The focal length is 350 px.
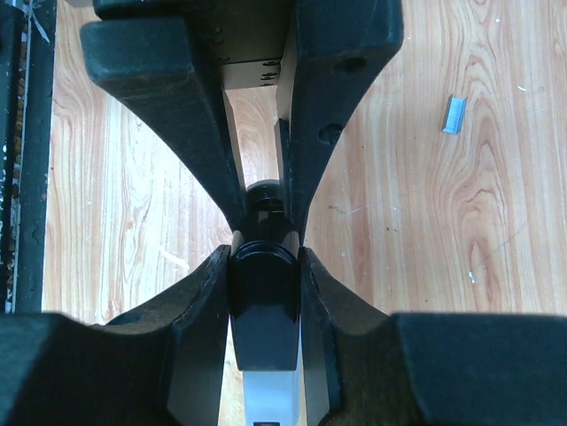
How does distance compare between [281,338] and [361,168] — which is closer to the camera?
[281,338]

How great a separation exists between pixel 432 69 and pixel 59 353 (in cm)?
33.0

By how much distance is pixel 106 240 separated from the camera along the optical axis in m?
0.29

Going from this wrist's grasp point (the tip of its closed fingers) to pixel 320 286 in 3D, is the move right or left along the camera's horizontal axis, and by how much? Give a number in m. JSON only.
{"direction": "right", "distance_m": 0.018}

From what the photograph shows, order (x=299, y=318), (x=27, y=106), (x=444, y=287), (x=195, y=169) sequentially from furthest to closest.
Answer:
(x=27, y=106) > (x=444, y=287) > (x=299, y=318) > (x=195, y=169)

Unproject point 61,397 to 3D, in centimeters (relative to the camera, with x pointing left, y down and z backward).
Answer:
(2.5, 2.1, -3.9)

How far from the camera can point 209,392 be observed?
101 mm

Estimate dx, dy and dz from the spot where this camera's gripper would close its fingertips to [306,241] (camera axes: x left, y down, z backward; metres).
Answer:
(-0.027, 0.006, -0.132)

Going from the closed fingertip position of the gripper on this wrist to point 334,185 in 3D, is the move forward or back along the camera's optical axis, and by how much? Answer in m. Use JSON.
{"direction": "forward", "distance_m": 0.137}

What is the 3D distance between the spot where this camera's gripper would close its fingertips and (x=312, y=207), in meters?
0.14

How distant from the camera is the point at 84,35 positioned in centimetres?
6.5

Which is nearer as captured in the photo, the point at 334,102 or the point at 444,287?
the point at 334,102

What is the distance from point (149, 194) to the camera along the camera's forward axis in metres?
0.29

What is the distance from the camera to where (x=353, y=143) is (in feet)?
0.95

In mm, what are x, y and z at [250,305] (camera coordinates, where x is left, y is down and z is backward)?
(11, 35, -129)

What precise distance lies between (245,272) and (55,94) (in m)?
0.29

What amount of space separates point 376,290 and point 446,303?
55 millimetres

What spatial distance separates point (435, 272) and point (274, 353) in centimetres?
18.6

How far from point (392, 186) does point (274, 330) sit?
19.0 cm

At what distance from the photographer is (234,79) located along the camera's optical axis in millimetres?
130

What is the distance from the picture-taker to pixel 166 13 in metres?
0.07

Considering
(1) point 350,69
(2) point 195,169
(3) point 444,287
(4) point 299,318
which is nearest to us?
(1) point 350,69

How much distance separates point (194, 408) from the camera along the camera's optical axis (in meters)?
0.08

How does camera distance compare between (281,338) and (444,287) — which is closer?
(281,338)

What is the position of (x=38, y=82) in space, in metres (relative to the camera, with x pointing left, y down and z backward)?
(0.232, -0.123, -0.327)

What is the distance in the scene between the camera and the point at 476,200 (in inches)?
11.03

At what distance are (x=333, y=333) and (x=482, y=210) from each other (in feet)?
0.87
